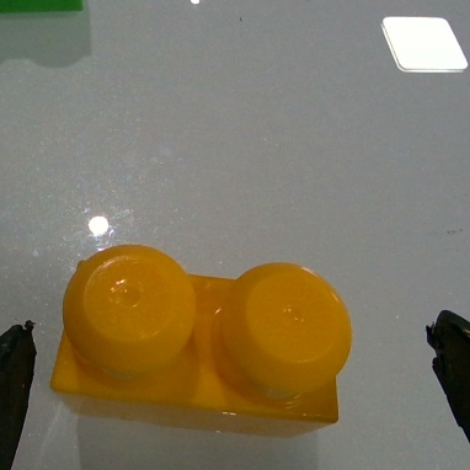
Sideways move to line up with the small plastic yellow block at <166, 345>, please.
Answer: My estimate is 0.01 m to the left.
